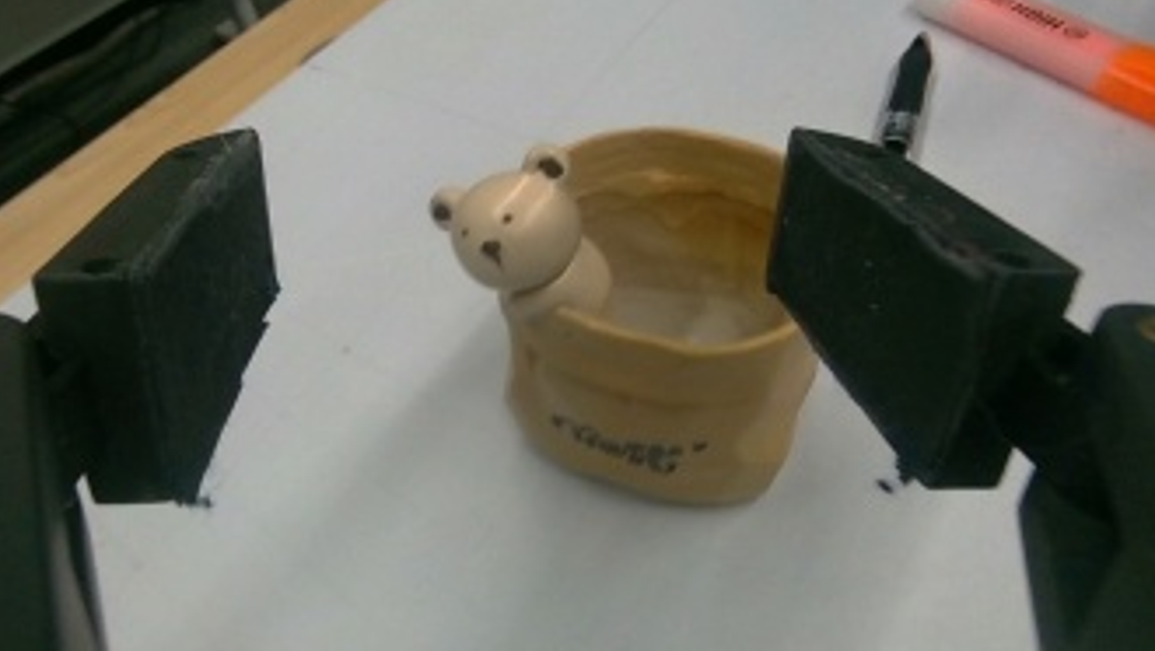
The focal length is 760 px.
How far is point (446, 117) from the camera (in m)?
0.345
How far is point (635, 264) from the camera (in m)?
0.209
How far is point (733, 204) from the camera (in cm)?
19.6
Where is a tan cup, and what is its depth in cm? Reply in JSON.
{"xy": [659, 383], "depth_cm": 15.9}
